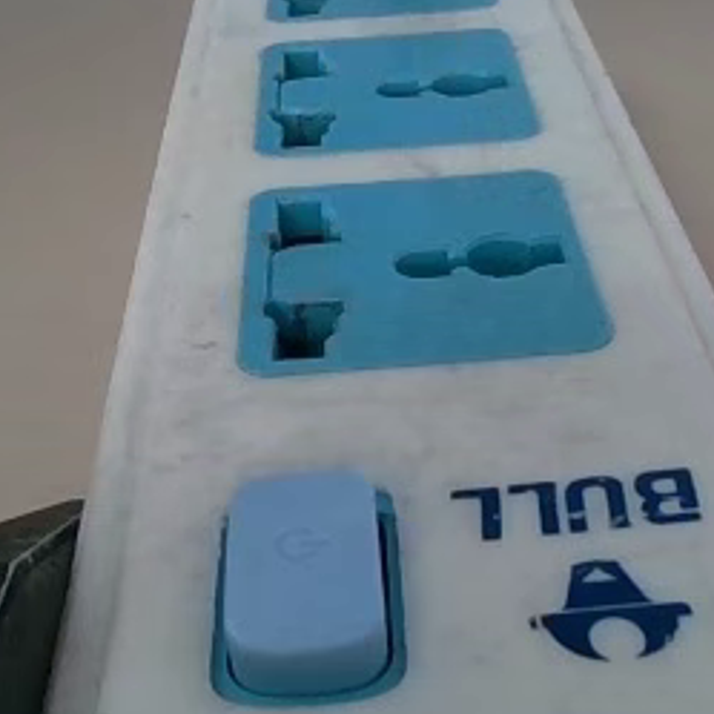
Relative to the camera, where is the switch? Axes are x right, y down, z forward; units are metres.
[-0.003, 0.011, 0.071]
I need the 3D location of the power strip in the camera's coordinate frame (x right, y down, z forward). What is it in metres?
[0.008, 0.016, 0.069]
